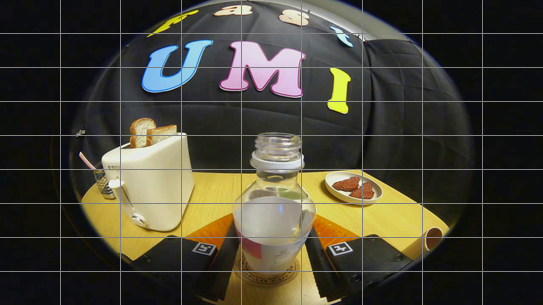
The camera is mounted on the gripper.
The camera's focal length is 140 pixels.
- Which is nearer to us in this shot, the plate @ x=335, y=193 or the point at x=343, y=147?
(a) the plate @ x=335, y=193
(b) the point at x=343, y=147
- a
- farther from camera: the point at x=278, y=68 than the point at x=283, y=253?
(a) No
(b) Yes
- b
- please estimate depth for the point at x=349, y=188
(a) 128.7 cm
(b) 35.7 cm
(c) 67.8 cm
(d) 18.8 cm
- b
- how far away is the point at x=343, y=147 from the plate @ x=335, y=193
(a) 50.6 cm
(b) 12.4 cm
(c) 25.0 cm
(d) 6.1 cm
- a
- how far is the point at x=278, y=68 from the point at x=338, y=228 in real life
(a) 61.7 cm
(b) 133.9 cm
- a
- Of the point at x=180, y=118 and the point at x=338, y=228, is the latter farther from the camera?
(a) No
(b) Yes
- a
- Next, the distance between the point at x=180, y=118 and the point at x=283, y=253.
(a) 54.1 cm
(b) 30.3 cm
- a
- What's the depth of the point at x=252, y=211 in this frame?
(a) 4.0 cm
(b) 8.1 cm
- b
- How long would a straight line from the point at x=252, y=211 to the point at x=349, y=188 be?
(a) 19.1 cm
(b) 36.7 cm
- b
